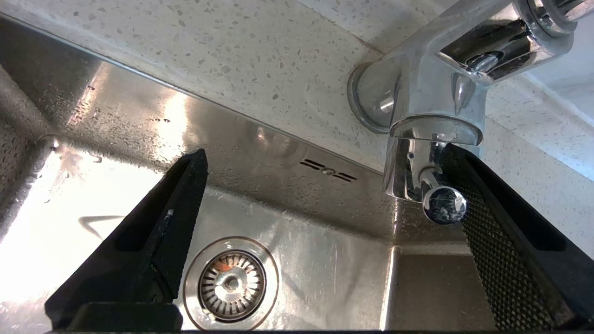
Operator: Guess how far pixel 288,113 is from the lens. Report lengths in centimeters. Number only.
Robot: 20.8
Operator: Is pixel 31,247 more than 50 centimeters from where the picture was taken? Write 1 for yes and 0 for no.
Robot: 0
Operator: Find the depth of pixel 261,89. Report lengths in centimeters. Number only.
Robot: 20.3
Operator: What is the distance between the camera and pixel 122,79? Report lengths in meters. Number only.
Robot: 0.189
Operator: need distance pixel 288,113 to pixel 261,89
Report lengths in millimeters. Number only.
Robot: 24
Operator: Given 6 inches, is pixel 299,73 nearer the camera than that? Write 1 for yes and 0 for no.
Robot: 0
